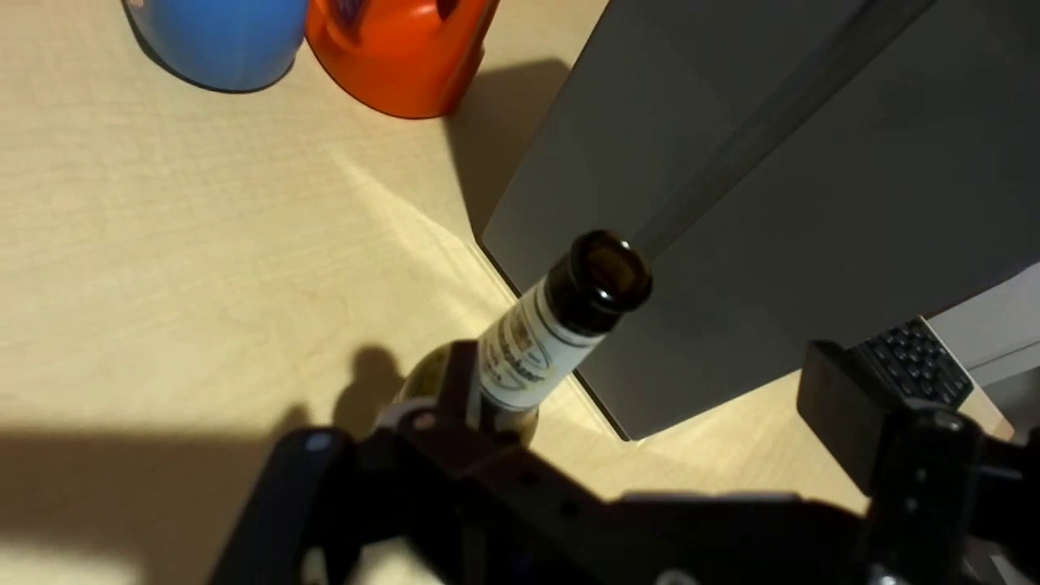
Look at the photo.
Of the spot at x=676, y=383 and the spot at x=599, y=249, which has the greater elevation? The spot at x=599, y=249.
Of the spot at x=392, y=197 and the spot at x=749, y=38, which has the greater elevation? The spot at x=749, y=38.
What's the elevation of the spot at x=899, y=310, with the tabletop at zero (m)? 0.215 m.
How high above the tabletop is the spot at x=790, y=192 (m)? 0.213 m.
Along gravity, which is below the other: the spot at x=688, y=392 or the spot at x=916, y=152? The spot at x=688, y=392.
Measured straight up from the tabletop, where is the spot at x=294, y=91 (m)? 0.000 m.
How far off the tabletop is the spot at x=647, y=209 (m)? 0.147 m.
